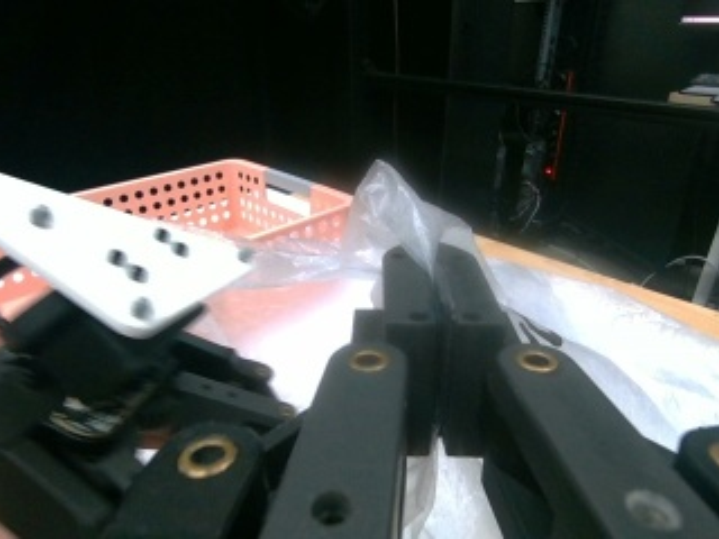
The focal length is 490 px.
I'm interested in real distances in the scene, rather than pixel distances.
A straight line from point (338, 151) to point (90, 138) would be 0.7 meters long.
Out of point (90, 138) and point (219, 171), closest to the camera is point (219, 171).
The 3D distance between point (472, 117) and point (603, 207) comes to 0.7 meters.
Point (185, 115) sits 1.3 meters from the camera.
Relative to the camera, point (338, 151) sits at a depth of 1.5 meters.
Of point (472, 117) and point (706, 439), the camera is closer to point (706, 439).
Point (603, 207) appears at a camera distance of 1.8 meters.
